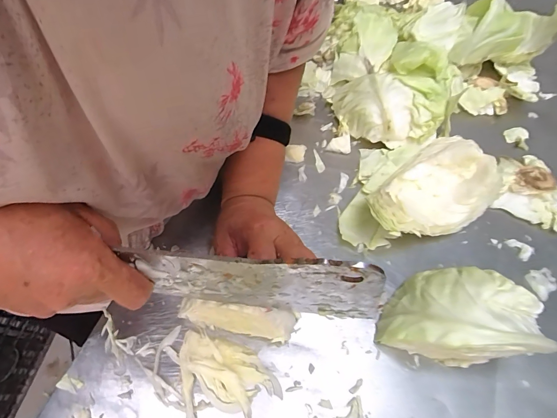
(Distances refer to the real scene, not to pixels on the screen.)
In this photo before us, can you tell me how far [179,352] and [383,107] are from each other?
14.07 inches

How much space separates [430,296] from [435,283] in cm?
1.9

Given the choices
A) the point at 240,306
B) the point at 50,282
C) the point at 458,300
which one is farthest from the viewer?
the point at 458,300

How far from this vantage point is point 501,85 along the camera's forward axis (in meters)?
0.48

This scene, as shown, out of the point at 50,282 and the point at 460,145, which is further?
the point at 460,145

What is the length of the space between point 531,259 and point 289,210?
272 millimetres

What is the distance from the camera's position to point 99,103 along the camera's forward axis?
15.4 cm

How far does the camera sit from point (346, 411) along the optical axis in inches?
11.30

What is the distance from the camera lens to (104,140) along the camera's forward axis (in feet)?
0.56

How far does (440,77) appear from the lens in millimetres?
434

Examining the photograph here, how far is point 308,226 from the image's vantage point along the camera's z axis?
0.38 m

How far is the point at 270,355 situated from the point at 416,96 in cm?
35.2

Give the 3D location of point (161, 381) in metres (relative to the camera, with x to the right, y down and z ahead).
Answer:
(-0.105, 0.154, 0.275)

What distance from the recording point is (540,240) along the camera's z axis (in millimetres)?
396

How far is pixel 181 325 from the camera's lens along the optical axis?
11.99 inches

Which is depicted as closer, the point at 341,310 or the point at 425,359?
the point at 341,310

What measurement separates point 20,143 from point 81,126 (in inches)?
1.48

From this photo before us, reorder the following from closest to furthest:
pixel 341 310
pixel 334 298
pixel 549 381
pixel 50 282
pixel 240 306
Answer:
pixel 50 282, pixel 334 298, pixel 341 310, pixel 240 306, pixel 549 381

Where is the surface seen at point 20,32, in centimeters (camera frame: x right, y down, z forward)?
(-9.9, -6.7, 12.1)

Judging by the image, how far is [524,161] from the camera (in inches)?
17.27

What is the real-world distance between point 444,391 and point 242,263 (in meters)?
0.25

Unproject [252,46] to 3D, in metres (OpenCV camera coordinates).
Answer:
(-0.017, -0.098, 0.203)

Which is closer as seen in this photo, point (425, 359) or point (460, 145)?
point (425, 359)
